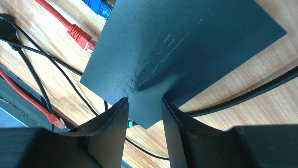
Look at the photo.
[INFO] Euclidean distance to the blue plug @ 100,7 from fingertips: 9.2 cm
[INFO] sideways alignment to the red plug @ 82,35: left 6.3 cm
